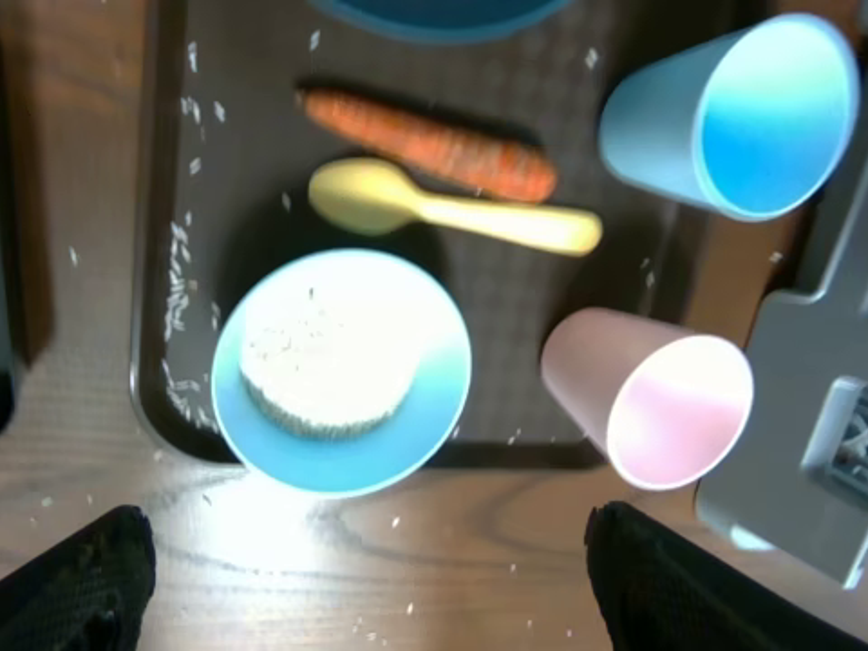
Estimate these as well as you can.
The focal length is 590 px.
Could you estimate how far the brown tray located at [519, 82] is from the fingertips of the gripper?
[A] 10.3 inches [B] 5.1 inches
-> A
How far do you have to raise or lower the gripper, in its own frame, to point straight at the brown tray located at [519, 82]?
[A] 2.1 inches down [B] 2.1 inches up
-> B
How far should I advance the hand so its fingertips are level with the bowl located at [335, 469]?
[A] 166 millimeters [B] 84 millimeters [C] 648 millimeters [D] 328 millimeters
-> A
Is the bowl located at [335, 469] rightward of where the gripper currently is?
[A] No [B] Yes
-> A
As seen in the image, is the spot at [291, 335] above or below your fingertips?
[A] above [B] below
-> A
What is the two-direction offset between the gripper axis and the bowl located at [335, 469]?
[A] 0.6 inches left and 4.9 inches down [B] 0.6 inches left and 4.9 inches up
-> A
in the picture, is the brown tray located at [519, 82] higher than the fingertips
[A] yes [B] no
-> A
